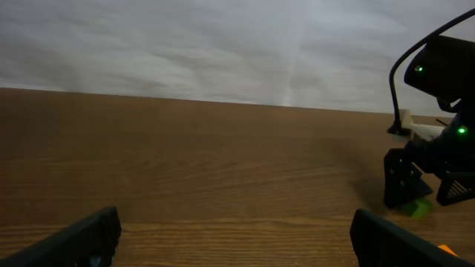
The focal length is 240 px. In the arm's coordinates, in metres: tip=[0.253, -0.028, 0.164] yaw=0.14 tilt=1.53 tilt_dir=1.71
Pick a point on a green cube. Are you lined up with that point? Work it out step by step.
Green cube: pixel (417, 209)
Going straight down, the gripper lands: below the picture
Gap right in the picture ≈ 0.292 m
Gap up in the picture ≈ 0.196 m
Picture right, in the arm's axes = (cos(yaw), sin(yaw)) = (cos(0.14), sin(0.14)) = (0.990, 0.140)
Picture up, in the arm's axes = (-sin(yaw), cos(yaw)) = (-0.140, 0.990)
Move = gap right × picture right + gap up × picture up = 0.292 × (0.990, 0.140) + 0.196 × (-0.140, 0.990) = (0.262, 0.235) m
New position = tip + move = (0.253, -0.028) + (0.262, 0.235) = (0.515, 0.207) m
Distance to move = √(0.262² + 0.235²) = 0.352 m
Lined up (within 0.02 m)? 0.352 ≥ 0.02, so no
